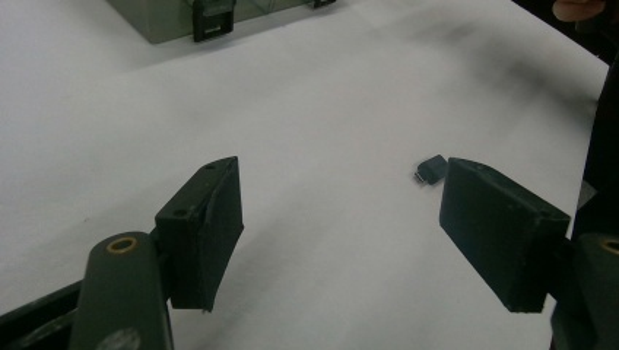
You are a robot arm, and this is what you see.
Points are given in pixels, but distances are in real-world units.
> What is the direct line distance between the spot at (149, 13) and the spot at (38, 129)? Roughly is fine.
8 cm
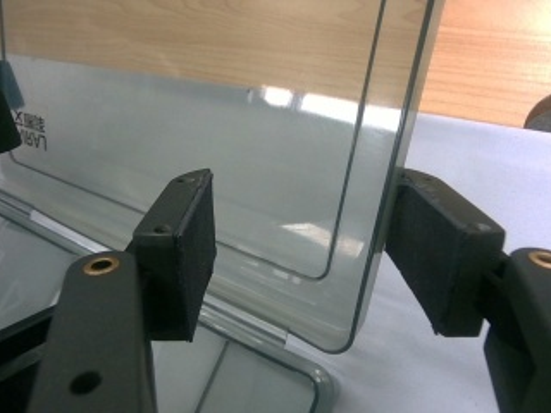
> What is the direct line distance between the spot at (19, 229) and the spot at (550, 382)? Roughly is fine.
19 cm
